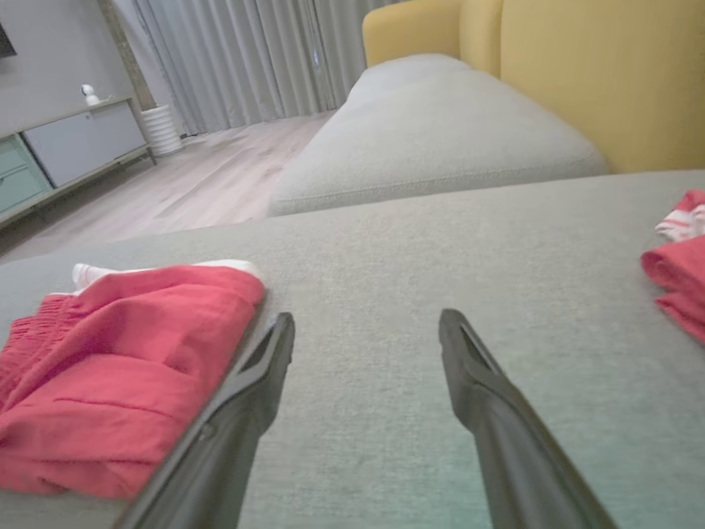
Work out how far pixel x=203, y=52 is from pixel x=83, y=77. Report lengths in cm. It's about 112.9 centimeters.
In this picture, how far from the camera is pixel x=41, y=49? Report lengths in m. Maybe 2.417 meters.
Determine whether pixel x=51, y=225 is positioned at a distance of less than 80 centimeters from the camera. no
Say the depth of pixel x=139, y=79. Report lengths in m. Roughly 3.004 meters from the viewpoint.
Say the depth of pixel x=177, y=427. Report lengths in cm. It's about 15.9 centimeters away.
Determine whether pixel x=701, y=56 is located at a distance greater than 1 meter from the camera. no
